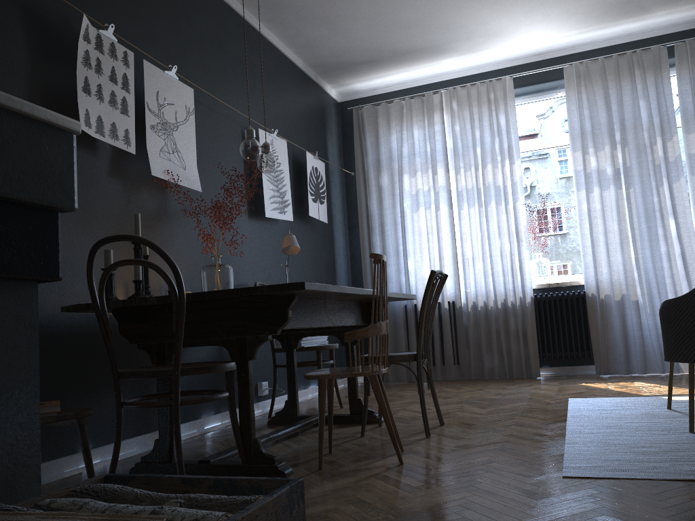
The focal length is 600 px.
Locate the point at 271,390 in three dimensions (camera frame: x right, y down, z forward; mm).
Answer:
(-555, 883, 4414)

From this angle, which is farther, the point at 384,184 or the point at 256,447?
the point at 384,184

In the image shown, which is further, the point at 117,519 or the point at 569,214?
the point at 569,214

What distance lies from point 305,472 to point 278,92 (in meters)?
3.53

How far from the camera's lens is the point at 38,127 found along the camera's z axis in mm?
1058

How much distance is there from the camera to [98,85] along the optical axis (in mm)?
2903

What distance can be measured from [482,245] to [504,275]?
1.11ft

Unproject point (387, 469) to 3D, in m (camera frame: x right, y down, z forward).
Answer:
(0.15, 0.77, 2.31)

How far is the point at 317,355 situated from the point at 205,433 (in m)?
0.85

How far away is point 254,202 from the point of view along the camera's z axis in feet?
14.6

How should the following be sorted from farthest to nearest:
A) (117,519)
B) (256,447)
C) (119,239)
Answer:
(256,447), (119,239), (117,519)

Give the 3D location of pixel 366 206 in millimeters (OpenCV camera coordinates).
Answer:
(193, -635, 6014)

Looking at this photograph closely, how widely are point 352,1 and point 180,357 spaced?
3438 mm

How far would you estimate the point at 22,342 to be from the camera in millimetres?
1035

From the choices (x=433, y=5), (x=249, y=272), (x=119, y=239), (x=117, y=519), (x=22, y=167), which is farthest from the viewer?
(x=433, y=5)

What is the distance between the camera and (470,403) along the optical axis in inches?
158

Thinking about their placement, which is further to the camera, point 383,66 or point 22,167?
point 383,66

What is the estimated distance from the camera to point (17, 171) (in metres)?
1.01

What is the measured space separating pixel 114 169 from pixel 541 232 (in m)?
3.91

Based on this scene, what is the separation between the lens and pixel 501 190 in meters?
5.55

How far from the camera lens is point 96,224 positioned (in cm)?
293

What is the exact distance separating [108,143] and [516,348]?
3.85 meters

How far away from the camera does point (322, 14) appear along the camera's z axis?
15.4 feet
